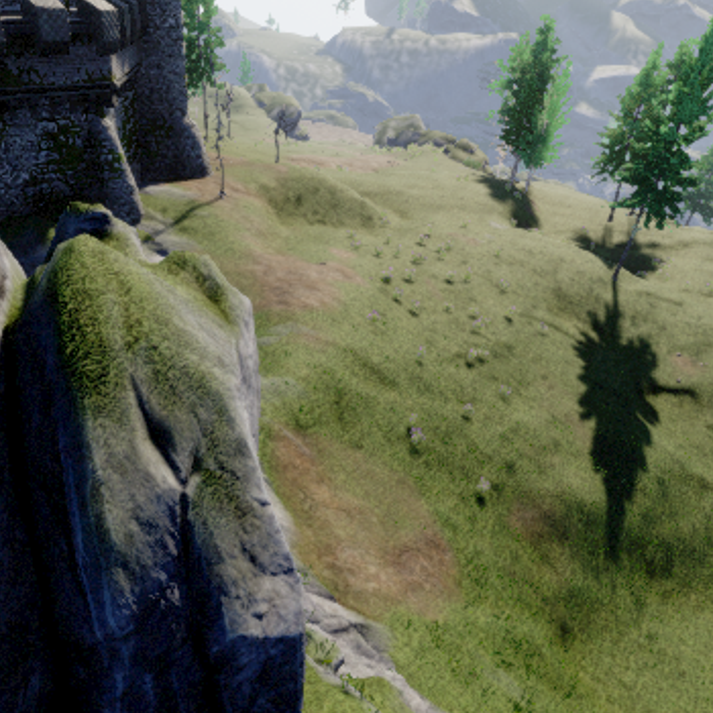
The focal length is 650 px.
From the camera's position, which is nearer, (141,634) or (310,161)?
(141,634)

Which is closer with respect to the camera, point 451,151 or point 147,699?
point 147,699

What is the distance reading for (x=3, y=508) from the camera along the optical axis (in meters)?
7.58

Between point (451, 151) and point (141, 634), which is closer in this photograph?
point (141, 634)

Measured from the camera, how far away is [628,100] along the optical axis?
5610cm

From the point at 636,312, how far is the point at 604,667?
25731 millimetres

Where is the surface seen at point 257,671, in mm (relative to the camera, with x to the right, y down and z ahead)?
(-1312, 4202, 8140)

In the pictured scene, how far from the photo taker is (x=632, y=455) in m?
30.9

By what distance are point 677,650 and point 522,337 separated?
18.4m

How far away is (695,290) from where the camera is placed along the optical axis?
4816 centimetres

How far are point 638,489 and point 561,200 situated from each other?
41.9 metres

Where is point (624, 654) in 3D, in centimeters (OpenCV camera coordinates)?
(999, 1112, 2282)

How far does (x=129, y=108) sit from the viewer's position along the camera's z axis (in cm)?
4145

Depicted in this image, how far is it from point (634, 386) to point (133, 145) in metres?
33.0

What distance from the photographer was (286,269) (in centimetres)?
3490

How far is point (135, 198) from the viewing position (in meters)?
36.8

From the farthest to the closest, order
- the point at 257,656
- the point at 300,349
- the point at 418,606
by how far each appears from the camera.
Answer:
the point at 300,349
the point at 418,606
the point at 257,656

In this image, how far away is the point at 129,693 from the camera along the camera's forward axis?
22.9 ft

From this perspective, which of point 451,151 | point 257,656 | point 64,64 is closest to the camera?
point 257,656

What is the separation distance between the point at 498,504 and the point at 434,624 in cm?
874

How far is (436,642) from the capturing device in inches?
676

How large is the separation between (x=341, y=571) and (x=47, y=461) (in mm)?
12505

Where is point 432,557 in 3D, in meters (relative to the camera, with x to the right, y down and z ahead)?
(2.67, 7.01, 21.78)
